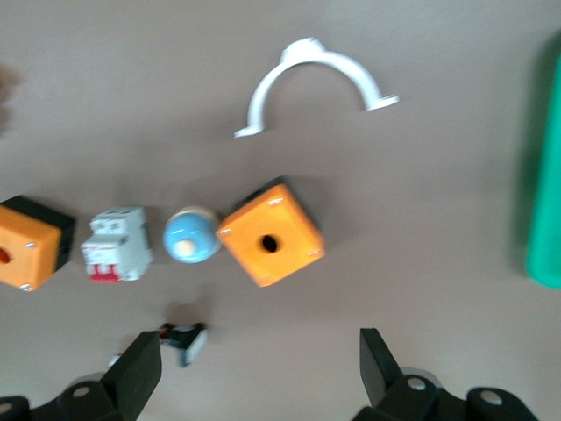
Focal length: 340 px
<question>I'd like to know which is nearer the camera: point (99, 333) or point (176, 30).</question>
<answer>Depth-wise, of point (99, 333) and point (176, 30), the nearer is point (176, 30).</answer>
<question>Would you say point (323, 305) is behind point (57, 50), depth-wise, from the camera's view? (Y/N)</question>
<answer>Y.</answer>
<question>Quick one: point (507, 182) or point (116, 282), which is farther out from the camera?</question>
<answer>Of point (116, 282) and point (507, 182), the more distant from the viewpoint is point (116, 282).</answer>
<question>What's the straight distance from point (57, 50) over to point (37, 309) in mm?</question>
<answer>Measured in 3D, the distance from point (57, 50) to point (37, 309) is 355 millimetres.</answer>
